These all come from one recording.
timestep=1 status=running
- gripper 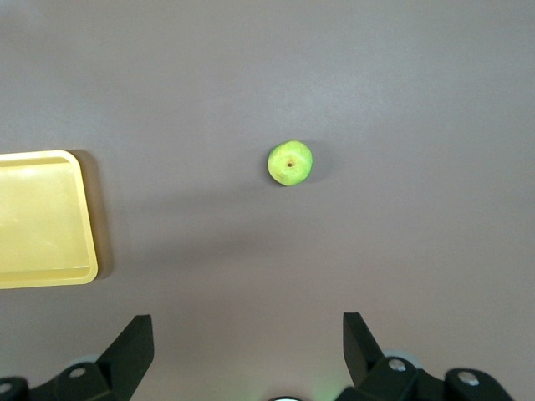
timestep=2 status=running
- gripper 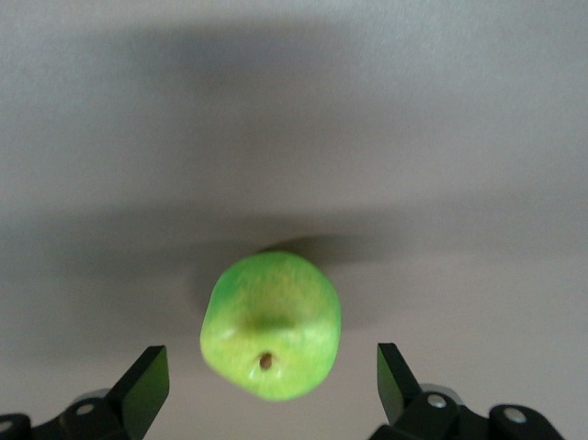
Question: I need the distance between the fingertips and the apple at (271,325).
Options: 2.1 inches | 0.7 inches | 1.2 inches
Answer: 0.7 inches

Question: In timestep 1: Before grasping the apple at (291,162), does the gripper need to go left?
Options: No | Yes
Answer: No

